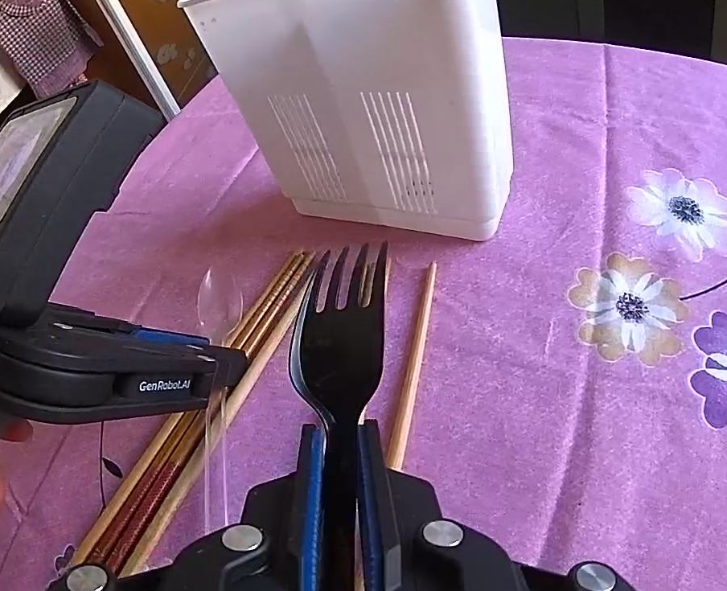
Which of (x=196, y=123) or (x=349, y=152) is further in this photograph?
(x=196, y=123)

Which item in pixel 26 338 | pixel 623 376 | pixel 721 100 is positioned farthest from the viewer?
pixel 721 100

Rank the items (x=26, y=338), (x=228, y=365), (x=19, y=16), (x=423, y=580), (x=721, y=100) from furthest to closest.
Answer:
(x=19, y=16) → (x=721, y=100) → (x=228, y=365) → (x=26, y=338) → (x=423, y=580)

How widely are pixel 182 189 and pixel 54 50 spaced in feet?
3.532

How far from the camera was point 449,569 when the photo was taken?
0.070 m

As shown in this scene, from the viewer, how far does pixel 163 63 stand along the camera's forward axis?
1245 millimetres

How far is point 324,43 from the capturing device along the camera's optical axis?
0.634ft

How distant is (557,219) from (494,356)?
0.095m

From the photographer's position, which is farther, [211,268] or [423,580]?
[211,268]

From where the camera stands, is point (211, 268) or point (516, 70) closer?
point (211, 268)

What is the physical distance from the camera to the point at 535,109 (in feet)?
1.086

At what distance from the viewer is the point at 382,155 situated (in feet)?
0.788

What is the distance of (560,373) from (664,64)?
1.045 ft

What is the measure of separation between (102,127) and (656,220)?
272 millimetres

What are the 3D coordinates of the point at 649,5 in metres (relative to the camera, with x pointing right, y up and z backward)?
(0.723, 0.731, -0.930)

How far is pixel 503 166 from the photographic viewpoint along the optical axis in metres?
0.247

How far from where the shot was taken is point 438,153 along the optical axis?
22.4 centimetres

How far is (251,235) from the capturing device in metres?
0.321

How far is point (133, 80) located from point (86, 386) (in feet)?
4.391

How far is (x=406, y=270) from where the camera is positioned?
268 mm

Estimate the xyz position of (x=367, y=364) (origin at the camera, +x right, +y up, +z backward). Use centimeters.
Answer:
(0.1, -1.7, -12.2)

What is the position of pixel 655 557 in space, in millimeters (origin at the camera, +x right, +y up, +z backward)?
(116, -99, -149)

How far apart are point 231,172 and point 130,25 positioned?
103.5 cm
